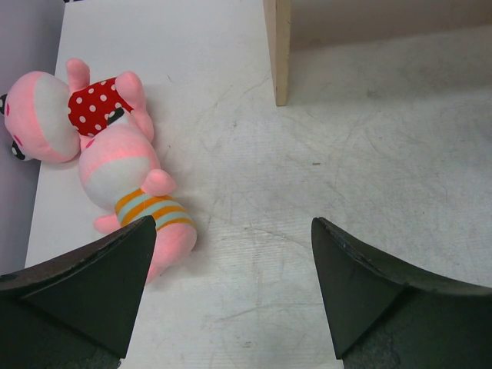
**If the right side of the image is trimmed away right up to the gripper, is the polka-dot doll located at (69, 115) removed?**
no

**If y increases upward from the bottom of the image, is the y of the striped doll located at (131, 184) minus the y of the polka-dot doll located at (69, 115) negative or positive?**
negative

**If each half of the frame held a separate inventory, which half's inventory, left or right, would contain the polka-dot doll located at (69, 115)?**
left

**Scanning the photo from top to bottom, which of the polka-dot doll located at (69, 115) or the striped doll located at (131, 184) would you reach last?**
the striped doll

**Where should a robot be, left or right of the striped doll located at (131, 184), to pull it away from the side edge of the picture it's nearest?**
right

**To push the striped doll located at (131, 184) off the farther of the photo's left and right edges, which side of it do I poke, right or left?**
left

